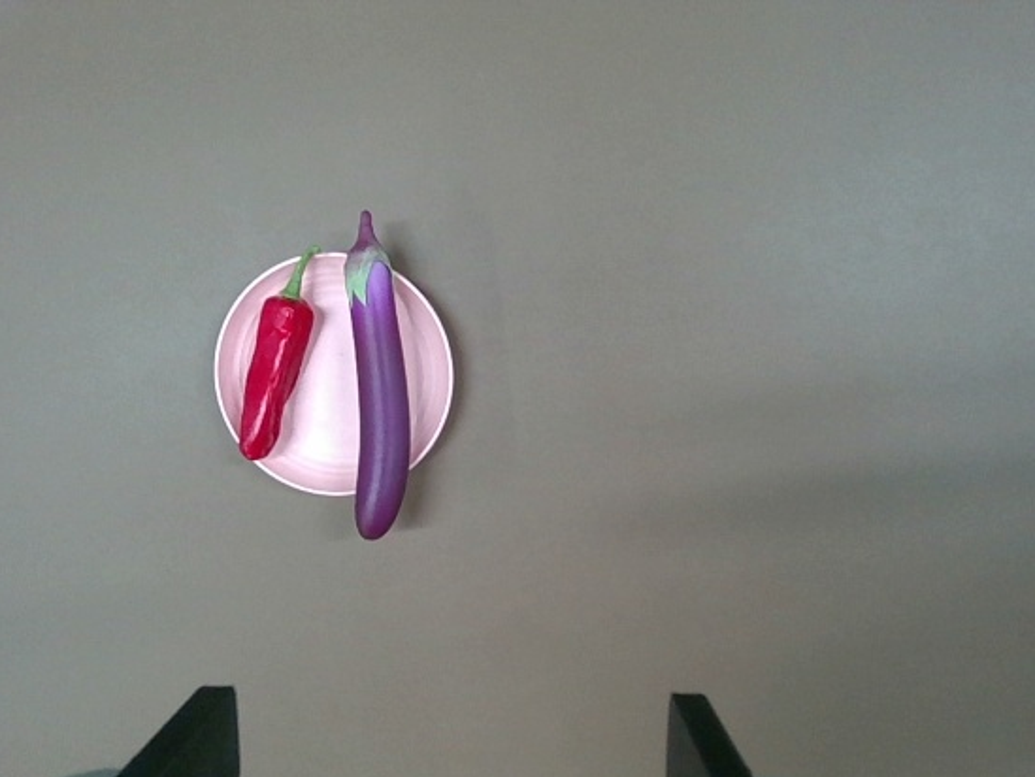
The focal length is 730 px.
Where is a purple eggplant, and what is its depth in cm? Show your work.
Location: (383, 472)
Edges: (372, 225), (385, 532)
Size in pixels = √((385 − 372)² + (532 − 225)²) = 307 px
Physical size ≈ 23.8 cm
Depth = focal length × physical size ÷ size in pixels = 730 × 23.8 ÷ 307 = 56.6 cm
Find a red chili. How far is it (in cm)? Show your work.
Location: (287, 319)
Edges: (254, 458), (300, 259)
Size in pixels = √((300 − 254)² + (458 − 259)²) = 204 px
Physical size ≈ 16.3 cm
Depth = focal length × physical size ÷ size in pixels = 730 × 16.3 ÷ 204 = 58.3 cm
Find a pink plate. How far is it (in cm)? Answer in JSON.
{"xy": [315, 451], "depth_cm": 62.4}
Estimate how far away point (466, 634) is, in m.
0.649
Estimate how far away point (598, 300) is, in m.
0.603
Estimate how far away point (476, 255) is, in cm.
60.2
